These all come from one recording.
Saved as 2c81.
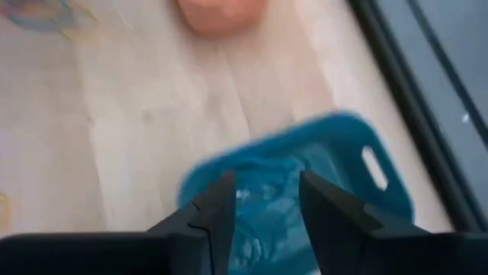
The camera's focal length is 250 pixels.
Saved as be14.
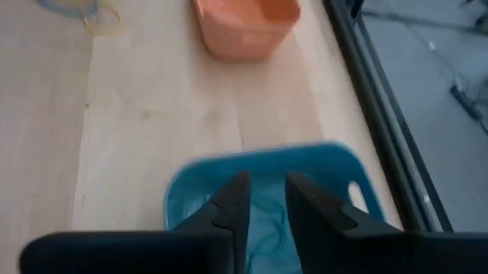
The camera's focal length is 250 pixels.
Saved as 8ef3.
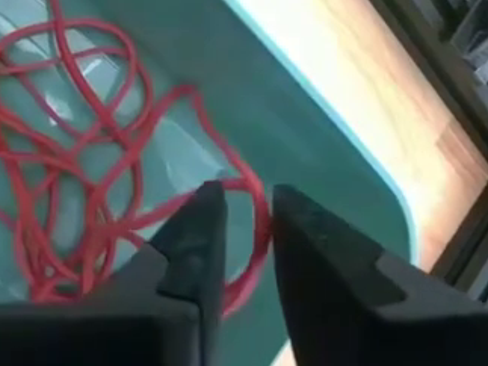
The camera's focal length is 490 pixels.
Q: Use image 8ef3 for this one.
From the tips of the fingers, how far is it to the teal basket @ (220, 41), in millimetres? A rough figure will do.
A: Straight-line range from the fingertips to the teal basket @ (220, 41): 39 mm.
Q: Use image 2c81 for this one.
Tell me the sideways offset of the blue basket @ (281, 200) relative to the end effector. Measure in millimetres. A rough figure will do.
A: Laterally, the blue basket @ (281, 200) lies away from the gripper tips by 20 mm to the right.
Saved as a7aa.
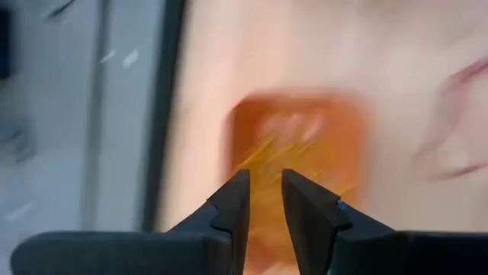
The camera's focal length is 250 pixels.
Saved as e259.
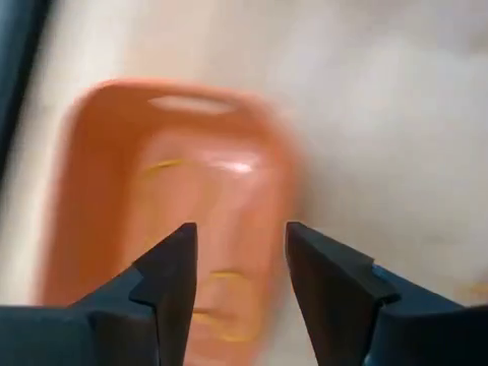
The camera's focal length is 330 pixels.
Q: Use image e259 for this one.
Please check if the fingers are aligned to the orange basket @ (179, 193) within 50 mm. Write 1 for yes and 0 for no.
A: 1
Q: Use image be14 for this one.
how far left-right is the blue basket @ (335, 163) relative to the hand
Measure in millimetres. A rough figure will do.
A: Lining my fingers up with the blue basket @ (335, 163) takes a sideways move of 64 mm to the right.
